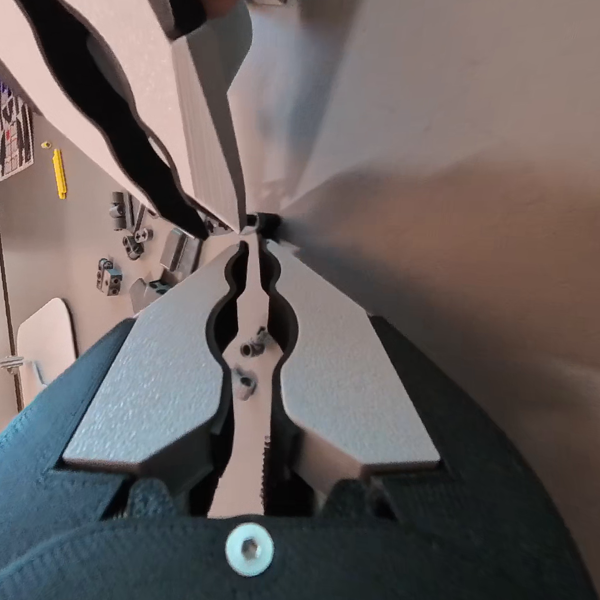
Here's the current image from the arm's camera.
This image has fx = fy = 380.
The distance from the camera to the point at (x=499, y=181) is 4 inches.
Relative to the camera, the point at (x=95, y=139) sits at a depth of 4 inches.
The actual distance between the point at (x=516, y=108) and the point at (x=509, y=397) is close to 3 inches.
